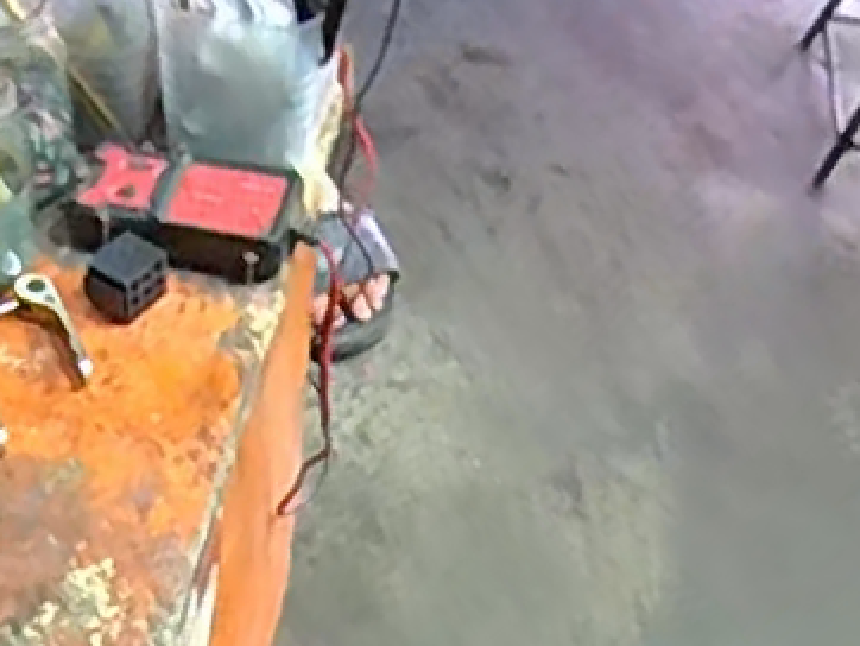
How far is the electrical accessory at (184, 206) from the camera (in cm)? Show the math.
Endpoints: (73, 197), (298, 233)
Real size ≈ 11.3 cm
Size in the image = √((298 − 73)² + (233 − 197)²) = 228 px
Focal length ≈ 1380 px
Distance from the camera = focal length × real size / size in the image = 1380 × 11.3 / 228 = 68.4 cm
